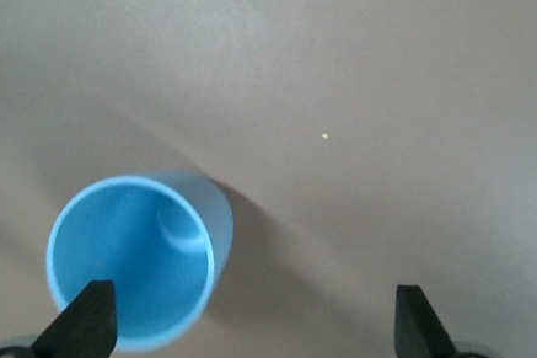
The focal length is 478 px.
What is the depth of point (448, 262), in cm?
30.5
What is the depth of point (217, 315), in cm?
31.9
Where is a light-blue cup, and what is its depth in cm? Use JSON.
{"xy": [136, 256], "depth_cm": 28.4}
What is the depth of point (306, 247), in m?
0.31
